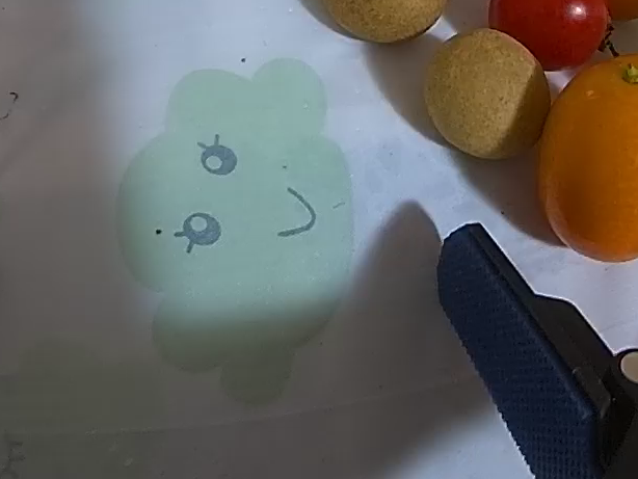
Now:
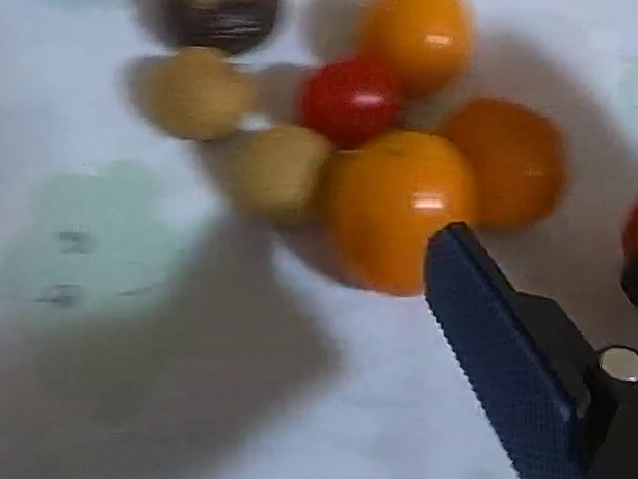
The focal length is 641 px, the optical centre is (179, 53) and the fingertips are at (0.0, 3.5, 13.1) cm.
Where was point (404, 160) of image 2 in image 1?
out of view
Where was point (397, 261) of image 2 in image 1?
[619, 212]
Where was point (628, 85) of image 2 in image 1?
out of view
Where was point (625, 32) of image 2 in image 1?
out of view
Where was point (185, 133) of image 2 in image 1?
[359, 30]
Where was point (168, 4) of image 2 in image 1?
out of view
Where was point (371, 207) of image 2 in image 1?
[599, 142]
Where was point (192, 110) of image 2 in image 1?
[372, 2]
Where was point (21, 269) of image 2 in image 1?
[143, 189]
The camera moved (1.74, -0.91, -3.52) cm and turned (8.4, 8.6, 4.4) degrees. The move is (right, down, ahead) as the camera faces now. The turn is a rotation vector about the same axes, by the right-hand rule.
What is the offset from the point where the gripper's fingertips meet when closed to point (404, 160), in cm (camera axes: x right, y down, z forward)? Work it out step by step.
In image 1: out of view, so can't triangulate
Depth by eye ~ 13.4 cm
Right of the camera ~ 5.0 cm
Down from the camera ~ 2.4 cm
Offset = (right, down, depth) - fingertips = (5.0, 2.4, 13.4) - (0.0, 3.5, 13.1) = (5.0, -1.1, 0.3) cm
Between the fingers? maybe
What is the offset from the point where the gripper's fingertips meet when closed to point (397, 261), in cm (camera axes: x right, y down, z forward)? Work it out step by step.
In image 1: (619, 212)
Lens distortion: too large to triangulate
Depth by eye ~ 13.1 cm
Right of the camera ~ 4.8 cm
Down from the camera ~ 4.6 cm
Offset = (right, down, depth) - fingertips = (4.8, 4.6, 13.1) - (0.0, 3.5, 13.1) = (4.8, 1.1, 0.0) cm
Between the fingers? maybe
